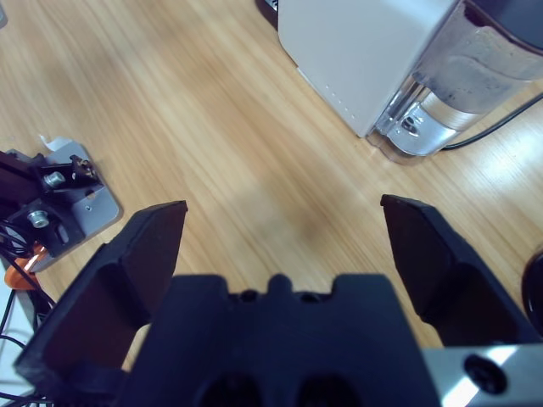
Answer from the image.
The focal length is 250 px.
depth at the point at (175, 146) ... 29.6cm
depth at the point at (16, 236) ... 23.3cm
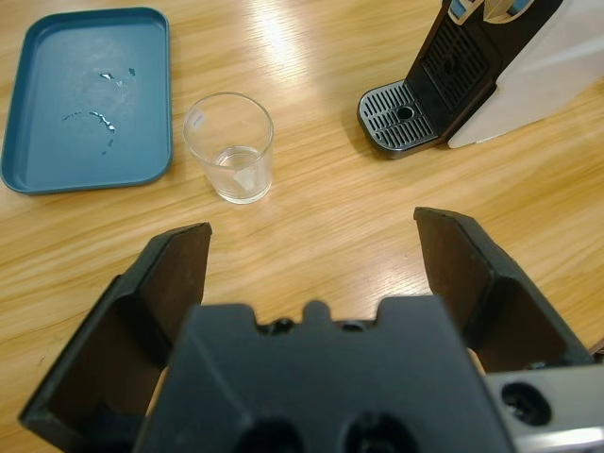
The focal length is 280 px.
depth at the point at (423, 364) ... 4.6cm
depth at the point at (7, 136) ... 27.8cm
